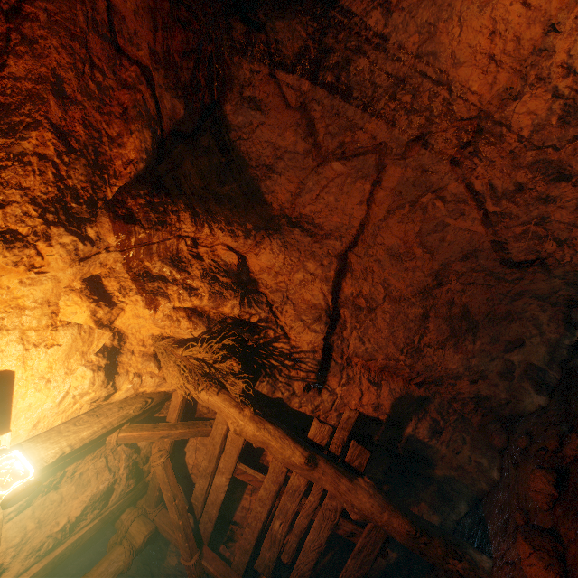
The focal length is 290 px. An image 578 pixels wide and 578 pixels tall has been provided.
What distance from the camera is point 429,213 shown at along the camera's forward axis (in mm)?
3348

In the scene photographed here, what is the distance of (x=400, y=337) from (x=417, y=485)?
2162 millimetres

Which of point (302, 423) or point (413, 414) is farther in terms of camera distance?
point (302, 423)

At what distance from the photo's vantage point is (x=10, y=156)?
2.04 m

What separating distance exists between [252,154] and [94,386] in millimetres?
3384

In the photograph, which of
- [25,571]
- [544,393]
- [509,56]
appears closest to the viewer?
[509,56]

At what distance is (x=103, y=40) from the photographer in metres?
2.29

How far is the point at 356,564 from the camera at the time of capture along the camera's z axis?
3500 millimetres

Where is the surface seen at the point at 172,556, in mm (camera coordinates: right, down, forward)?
(-2047, 4723, 5098)

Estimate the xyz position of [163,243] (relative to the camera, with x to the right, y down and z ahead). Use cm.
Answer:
(-146, -53, 336)

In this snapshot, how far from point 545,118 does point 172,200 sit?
146 inches

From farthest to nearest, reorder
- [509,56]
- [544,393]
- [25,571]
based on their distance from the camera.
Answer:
[25,571] > [544,393] > [509,56]

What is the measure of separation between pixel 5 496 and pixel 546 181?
5.26 meters

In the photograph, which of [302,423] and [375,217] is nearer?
[375,217]

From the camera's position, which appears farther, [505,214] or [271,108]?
[271,108]

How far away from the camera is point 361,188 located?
348 cm

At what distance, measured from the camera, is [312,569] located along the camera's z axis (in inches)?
149

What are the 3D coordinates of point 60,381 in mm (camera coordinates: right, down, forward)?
(-2412, 975, 3045)

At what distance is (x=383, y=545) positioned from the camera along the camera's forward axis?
132 inches

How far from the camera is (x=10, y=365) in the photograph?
8.60 feet

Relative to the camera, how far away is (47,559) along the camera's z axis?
11.5 feet

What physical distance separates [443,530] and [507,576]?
58 centimetres

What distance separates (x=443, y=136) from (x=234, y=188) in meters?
2.45
